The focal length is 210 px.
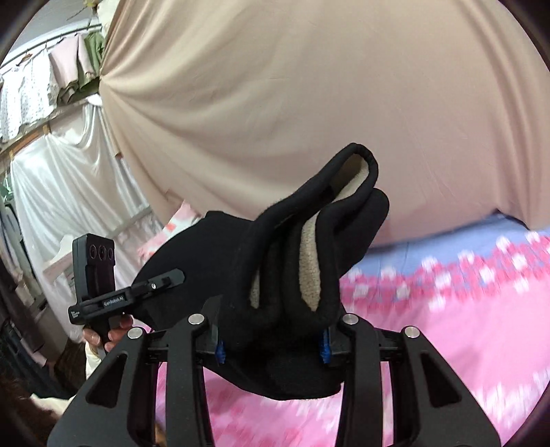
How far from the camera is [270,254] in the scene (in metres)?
0.086

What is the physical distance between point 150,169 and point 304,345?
3.200 ft

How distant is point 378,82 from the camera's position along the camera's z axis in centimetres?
22.5

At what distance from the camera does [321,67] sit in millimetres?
249

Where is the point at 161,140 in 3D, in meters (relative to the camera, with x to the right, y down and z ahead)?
(-0.350, -0.259, 0.553)

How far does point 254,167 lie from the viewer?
0.445 m

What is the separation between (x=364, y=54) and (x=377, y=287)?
447mm

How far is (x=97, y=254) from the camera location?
191mm

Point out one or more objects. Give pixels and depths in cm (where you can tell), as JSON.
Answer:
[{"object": "pants", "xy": [309, 248], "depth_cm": 7.9}, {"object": "pink rose-print bed sheet", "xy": [464, 327]}]

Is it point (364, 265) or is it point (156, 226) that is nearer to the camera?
point (364, 265)

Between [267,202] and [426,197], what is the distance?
0.333 m

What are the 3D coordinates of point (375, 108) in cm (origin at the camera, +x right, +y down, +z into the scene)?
(14.9, -17.0, 25.3)

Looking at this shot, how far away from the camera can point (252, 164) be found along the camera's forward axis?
0.440 m

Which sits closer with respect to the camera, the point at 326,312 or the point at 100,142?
the point at 326,312

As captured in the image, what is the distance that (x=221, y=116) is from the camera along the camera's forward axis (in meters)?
0.382

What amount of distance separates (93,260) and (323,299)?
0.836ft

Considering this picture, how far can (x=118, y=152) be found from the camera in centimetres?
75.0

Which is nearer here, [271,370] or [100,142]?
[271,370]
